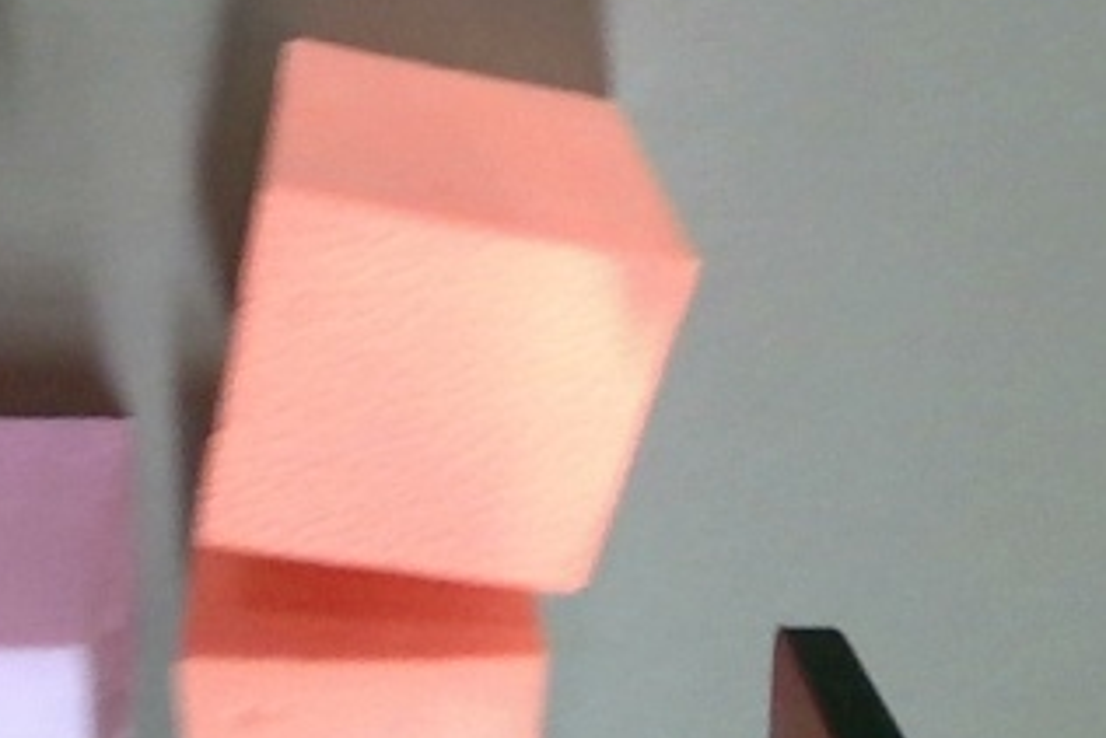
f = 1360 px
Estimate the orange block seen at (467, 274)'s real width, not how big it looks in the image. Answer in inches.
About 2.3 inches, judging by the image.

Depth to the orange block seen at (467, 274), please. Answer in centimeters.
That's 17.9 centimeters.

